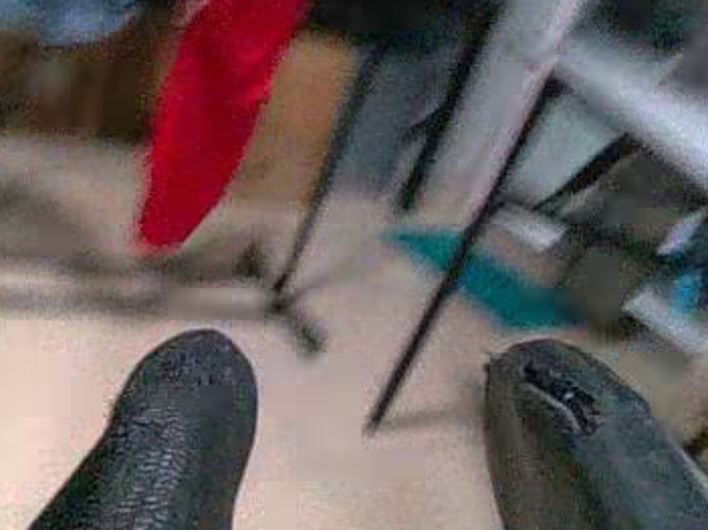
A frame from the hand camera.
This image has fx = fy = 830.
- farther object (pixel (567, 347) | pixel (194, 454)): Pixel (567, 347).
- line length pixel (186, 440) to pixel (176, 345): 2.2 cm.
- pixel (186, 440) observed depth: 7.2 cm.
- pixel (152, 426) observed depth: 7.2 cm.
